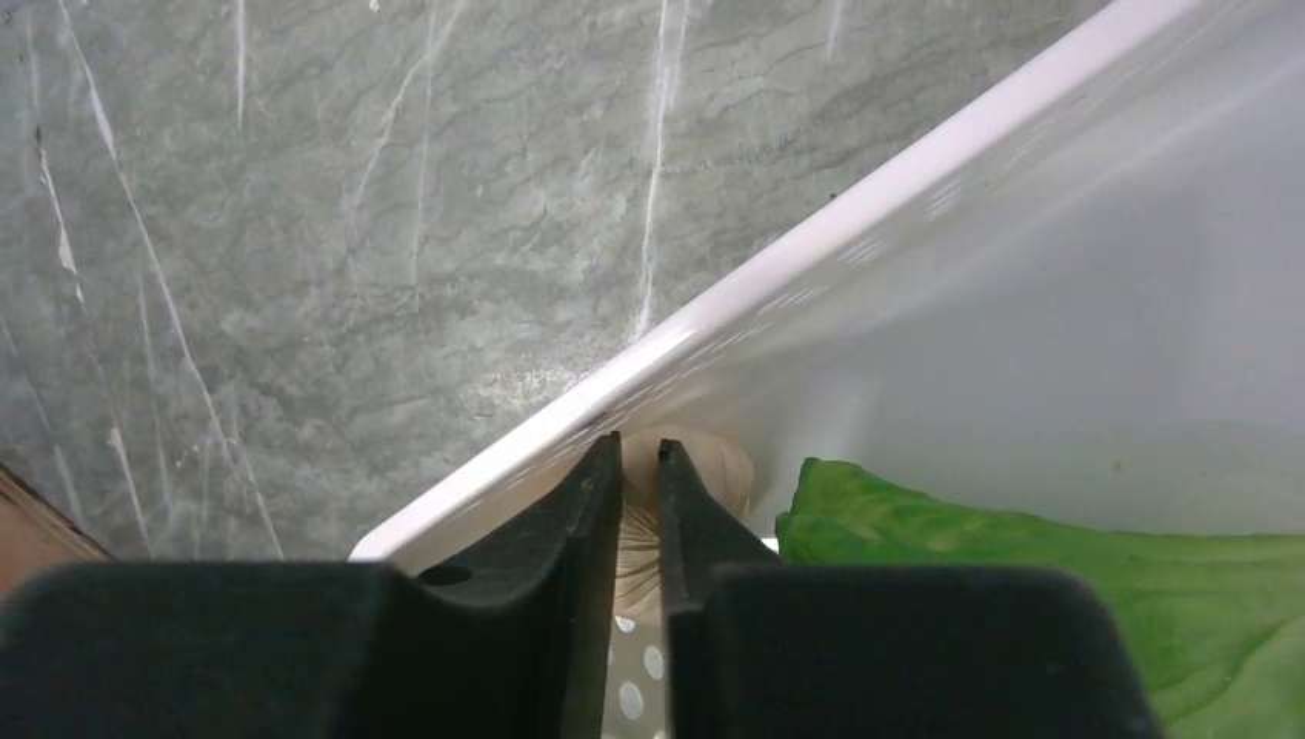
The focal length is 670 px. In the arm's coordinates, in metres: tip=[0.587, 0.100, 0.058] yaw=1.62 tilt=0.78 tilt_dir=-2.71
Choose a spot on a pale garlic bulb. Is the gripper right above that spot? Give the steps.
Pale garlic bulb: pixel (722, 465)
Where the gripper would land: (682, 420)
Gap right in the image: about 0.014 m
Gap up in the image: about -0.009 m
Image right, in the arm's axes = (cos(yaw), sin(yaw)) = (cos(1.62), sin(1.62)) = (-0.049, 0.999)
Image up, in the arm's axes = (-sin(yaw), cos(yaw)) = (-0.999, -0.049)
Move = gap right * image right + gap up * image up = 0.014 * (-0.049, 0.999) + (-0.009) * (-0.999, -0.049) = (0.008, 0.014) m
Target = tip + move = (0.587, 0.100) + (0.008, 0.014) = (0.595, 0.114) m
Length of the move = sqrt(0.008^2 + 0.014^2) = 0.016 m
Lined up (within 0.02 m)? 0.016 < 0.02, so yes
